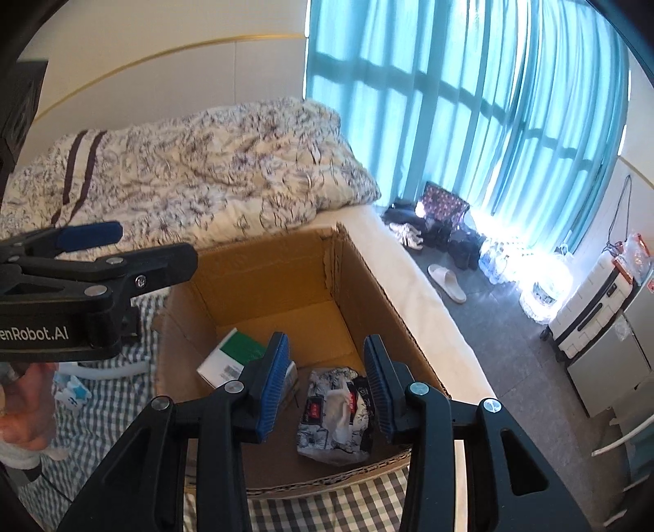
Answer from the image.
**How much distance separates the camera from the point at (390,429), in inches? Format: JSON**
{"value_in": 2.5}

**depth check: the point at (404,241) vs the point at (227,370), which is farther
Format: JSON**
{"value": "point at (404,241)"}

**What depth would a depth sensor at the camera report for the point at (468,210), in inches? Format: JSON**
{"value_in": 65.9}

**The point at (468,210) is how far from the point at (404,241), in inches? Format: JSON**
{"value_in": 27.3}

